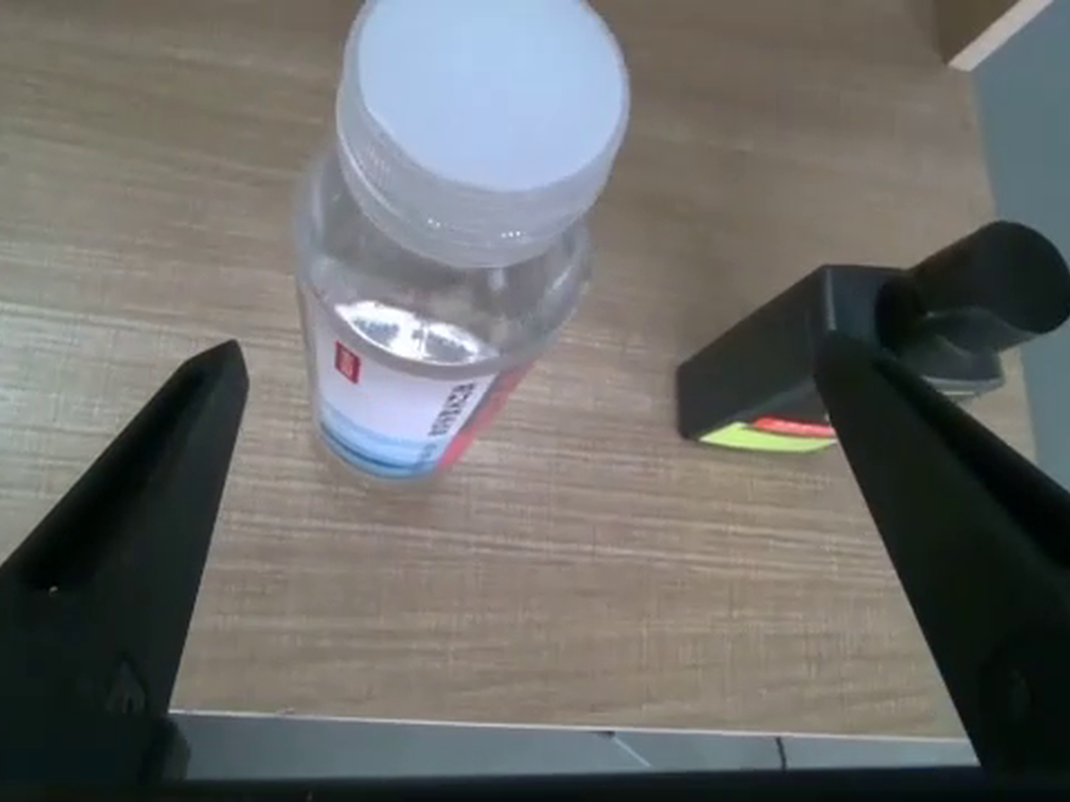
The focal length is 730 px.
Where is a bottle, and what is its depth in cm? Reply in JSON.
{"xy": [946, 313], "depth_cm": 19.0}
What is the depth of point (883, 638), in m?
0.30
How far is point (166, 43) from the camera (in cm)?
31.8
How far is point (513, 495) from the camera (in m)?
0.29
